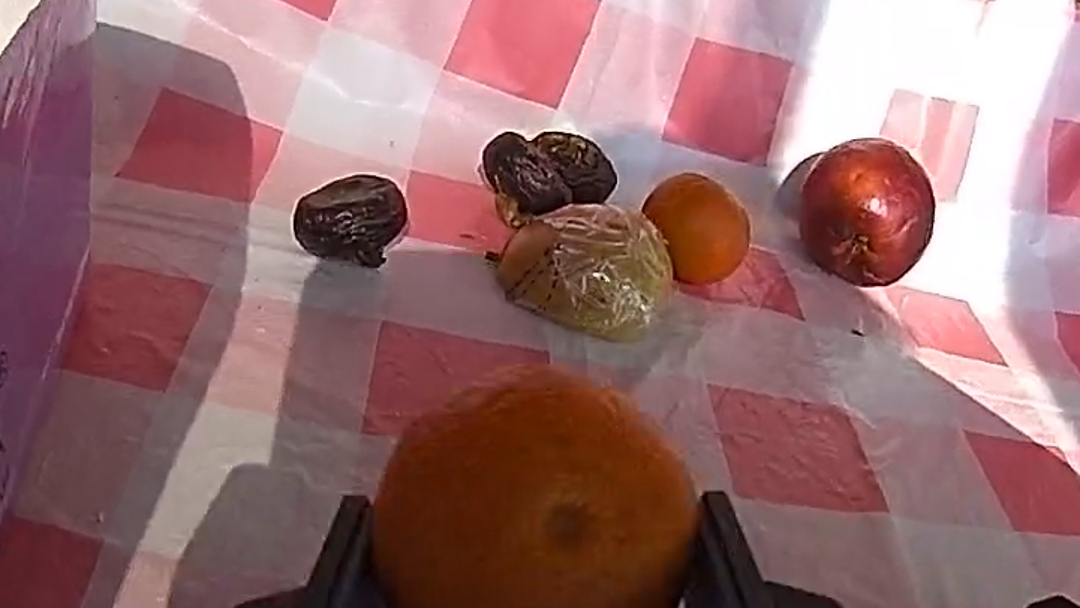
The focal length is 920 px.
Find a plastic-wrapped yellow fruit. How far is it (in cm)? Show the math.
Position in the image: (589, 265)
Edge pixels: (517, 230), (662, 299)
Size in pixels = sqrt((662 - 517)**2 + (299 - 230)**2) = 161 px
Physical size ~ 5.6 cm
Depth = focal length * physical size / size in pixels = 920 * 5.6 / 161 = 32.0 cm
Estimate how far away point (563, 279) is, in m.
0.313
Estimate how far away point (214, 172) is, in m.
0.345
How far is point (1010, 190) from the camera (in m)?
0.451
